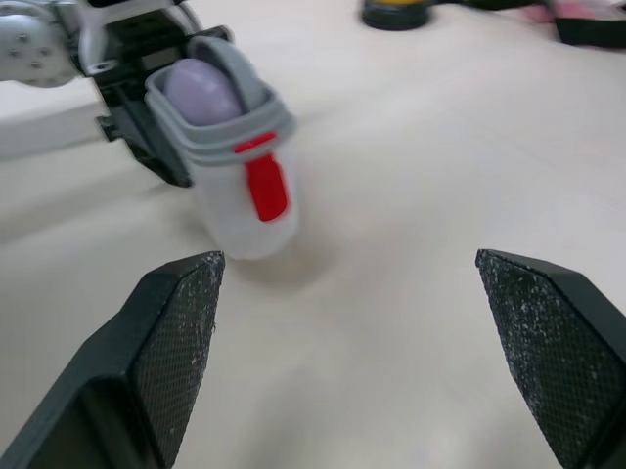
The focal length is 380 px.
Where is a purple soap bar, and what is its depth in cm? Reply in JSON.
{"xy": [199, 90], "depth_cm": 15.5}
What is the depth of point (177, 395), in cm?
7.0
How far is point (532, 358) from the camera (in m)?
0.08
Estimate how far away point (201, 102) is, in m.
0.15
